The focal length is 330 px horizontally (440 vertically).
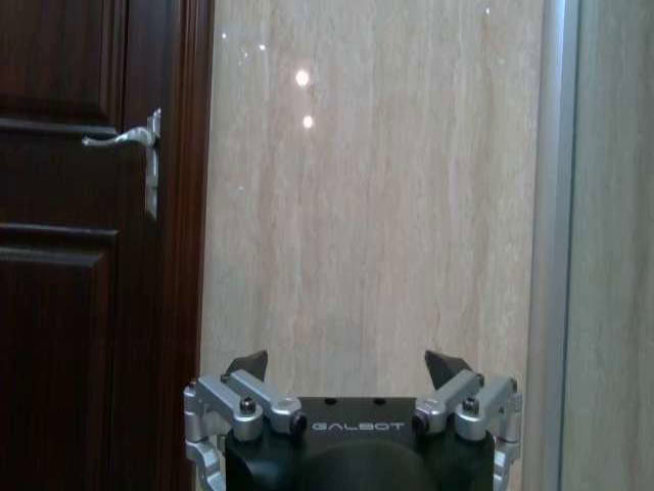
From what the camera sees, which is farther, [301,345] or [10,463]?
[10,463]

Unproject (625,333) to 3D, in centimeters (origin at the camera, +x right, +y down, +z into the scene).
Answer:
(43.8, 9.0, 48.4)

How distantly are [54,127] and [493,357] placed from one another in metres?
0.790

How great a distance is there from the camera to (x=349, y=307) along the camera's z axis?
49.5 cm

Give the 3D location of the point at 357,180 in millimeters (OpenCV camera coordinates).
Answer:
(40, -81, 493)

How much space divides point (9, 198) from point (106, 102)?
0.213 meters

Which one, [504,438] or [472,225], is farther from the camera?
[472,225]

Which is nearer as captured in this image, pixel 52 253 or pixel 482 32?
pixel 482 32

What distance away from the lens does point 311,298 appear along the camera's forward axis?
49.4 cm

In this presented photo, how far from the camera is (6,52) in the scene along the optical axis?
1.883ft

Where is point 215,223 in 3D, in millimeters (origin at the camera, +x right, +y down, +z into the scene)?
(-171, -32, 488)

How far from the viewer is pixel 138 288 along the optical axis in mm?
575

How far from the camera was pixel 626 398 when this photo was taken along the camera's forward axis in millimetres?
487

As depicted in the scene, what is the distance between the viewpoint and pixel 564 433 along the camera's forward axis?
0.465 meters

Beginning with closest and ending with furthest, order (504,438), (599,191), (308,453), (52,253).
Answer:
(308,453) < (504,438) < (599,191) < (52,253)

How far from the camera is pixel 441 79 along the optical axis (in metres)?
0.493

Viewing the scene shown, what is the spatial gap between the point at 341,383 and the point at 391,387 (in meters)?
0.076

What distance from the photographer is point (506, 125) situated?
49.5cm

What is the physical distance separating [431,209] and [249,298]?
290mm

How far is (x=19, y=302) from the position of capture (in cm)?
57.5

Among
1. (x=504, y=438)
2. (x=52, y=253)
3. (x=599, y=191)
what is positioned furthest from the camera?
(x=52, y=253)

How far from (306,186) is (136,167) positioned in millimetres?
317

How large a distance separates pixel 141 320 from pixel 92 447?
196 mm
